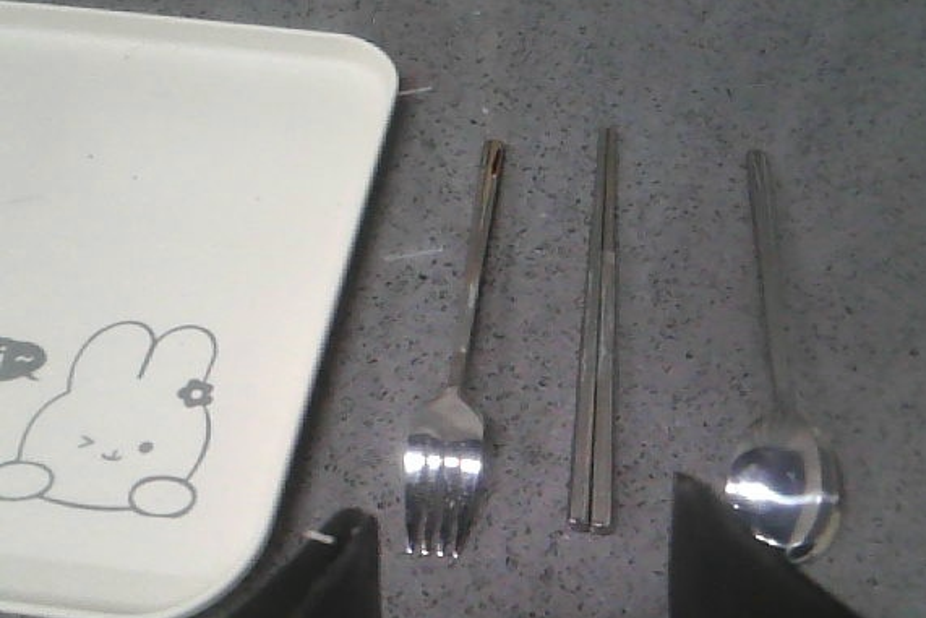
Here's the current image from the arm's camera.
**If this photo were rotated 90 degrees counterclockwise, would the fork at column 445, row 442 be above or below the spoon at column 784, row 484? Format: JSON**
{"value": "below"}

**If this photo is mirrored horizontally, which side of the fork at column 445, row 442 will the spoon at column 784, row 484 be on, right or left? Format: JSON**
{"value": "left"}

